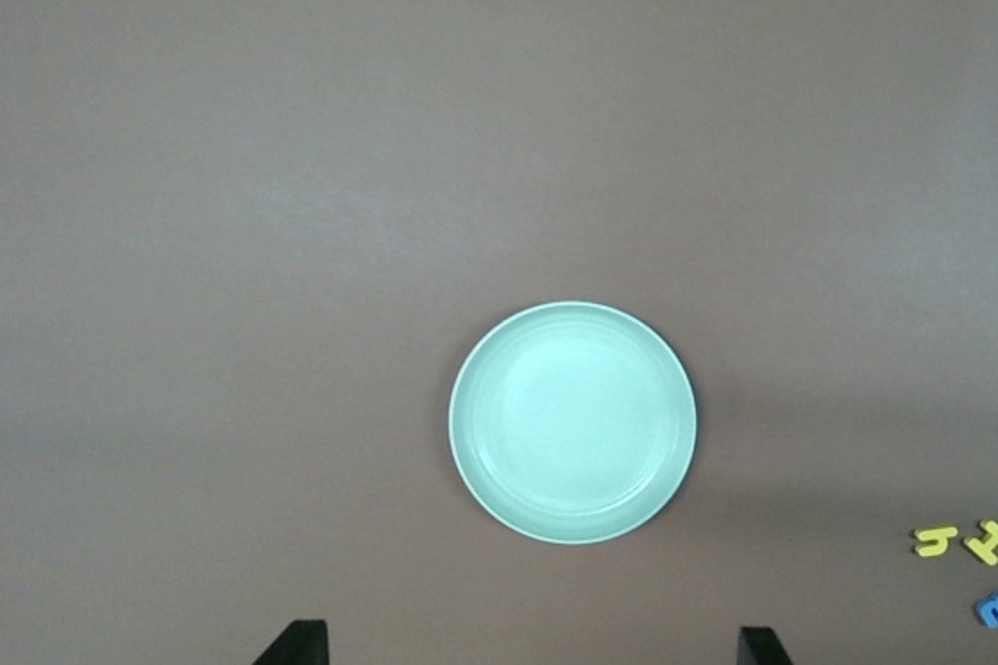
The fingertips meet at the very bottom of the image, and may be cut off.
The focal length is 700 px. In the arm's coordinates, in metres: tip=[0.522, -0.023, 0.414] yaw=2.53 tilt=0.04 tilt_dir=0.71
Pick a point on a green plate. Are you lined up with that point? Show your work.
Green plate: at (569, 420)
Spot straight below the gripper: (570, 410)
Offset right in the picture ≈ 0.000 m
Offset up in the picture ≈ -0.009 m
Picture right, in the arm's axes = (cos(yaw), sin(yaw)) = (cos(2.53), sin(2.53)) = (-0.819, 0.574)
Picture up, in the arm's axes = (-sin(yaw), cos(yaw)) = (-0.574, -0.819)
Move = offset right · picture right + offset up · picture up = 0.000 · (-0.819, 0.574) + (-0.009) · (-0.574, -0.819) = (0.005, 0.007) m
Target = tip + move = (0.522, -0.023) + (0.005, 0.007) = (0.527, -0.016) m
Distance to move = √(0.005² + 0.007²) = 0.009 m
Lined up (within 0.02 m)? 0.009 < 0.02, so yes
